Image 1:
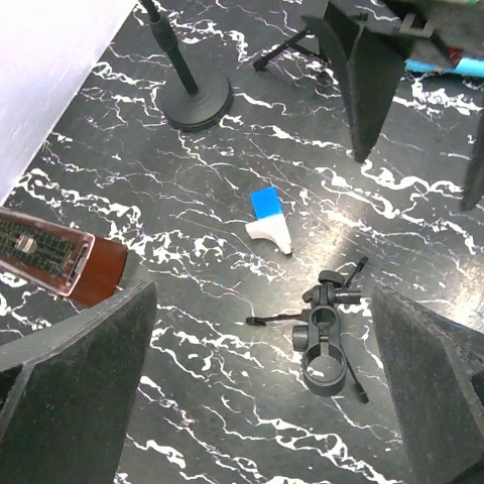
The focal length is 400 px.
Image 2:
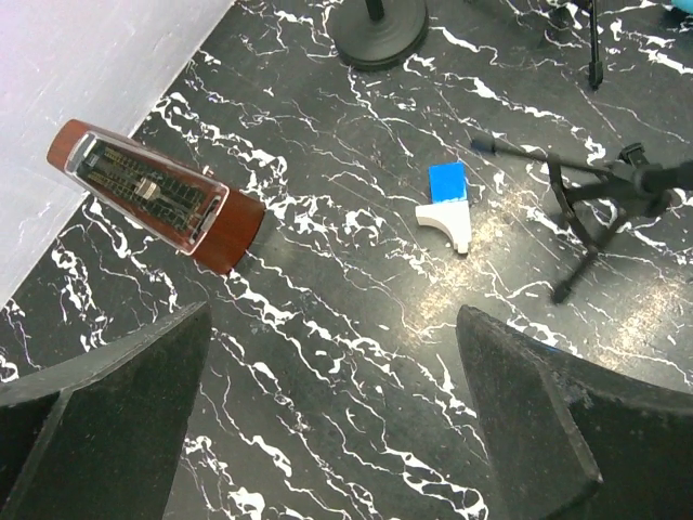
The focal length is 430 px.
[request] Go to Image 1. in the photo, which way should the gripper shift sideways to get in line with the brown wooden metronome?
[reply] left
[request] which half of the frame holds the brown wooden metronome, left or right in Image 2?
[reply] left
